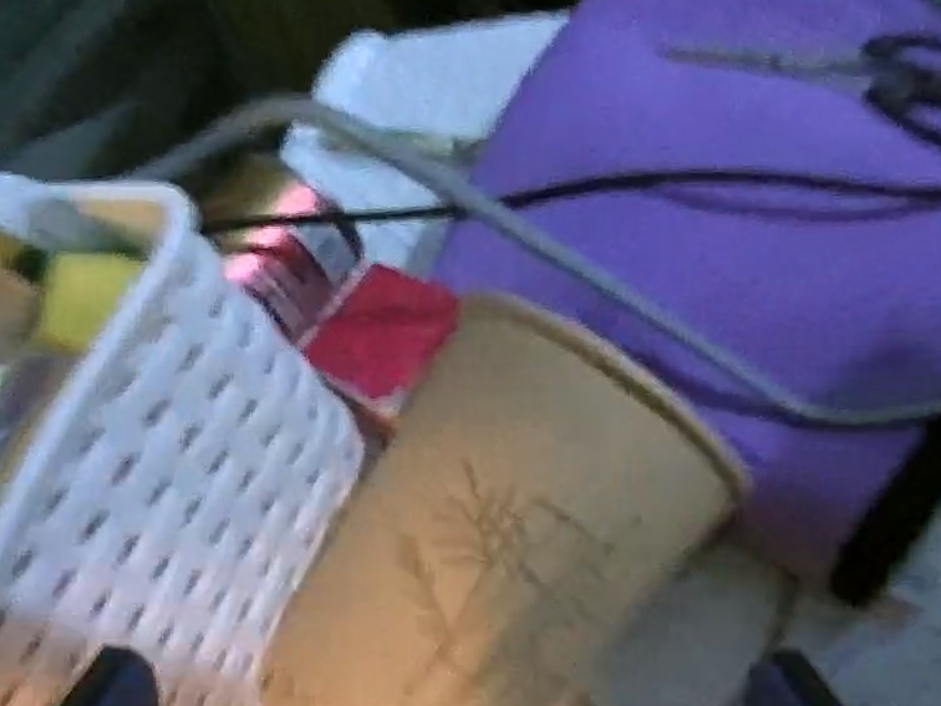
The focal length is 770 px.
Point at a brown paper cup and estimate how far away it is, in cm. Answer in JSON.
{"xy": [544, 486], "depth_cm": 12.8}
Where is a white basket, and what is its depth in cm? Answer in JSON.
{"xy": [163, 514], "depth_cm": 12.8}
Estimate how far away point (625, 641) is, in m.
0.171
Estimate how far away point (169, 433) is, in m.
0.125
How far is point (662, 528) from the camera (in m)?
0.135
